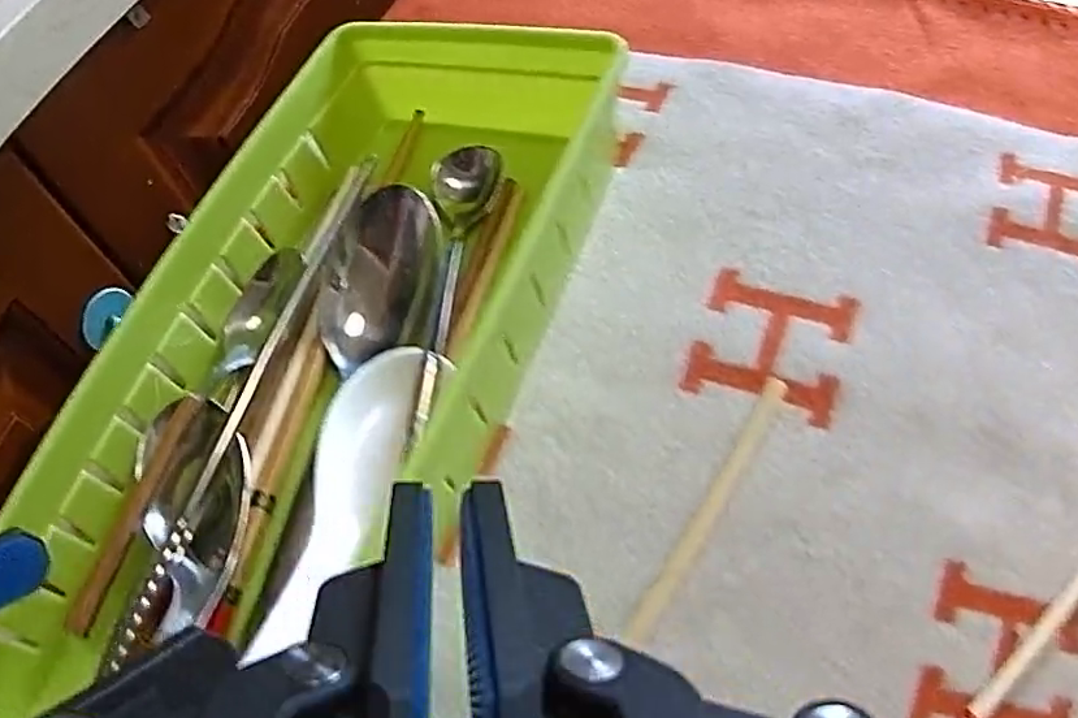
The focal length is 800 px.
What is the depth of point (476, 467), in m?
0.22
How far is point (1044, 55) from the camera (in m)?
0.24
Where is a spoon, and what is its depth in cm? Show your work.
Pixel: (371, 297)
Edges: (339, 370), (419, 192)
Size in pixels = sqrt((419 - 339)^2 + (370 - 192)^2) = 195 px
True size: about 6.2 cm
Distance from the camera = focal length * true size / size in pixels = 800 * 6.2 / 195 = 25.4 cm
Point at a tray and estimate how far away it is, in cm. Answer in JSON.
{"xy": [523, 91], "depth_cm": 28.0}
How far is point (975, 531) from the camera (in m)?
0.17
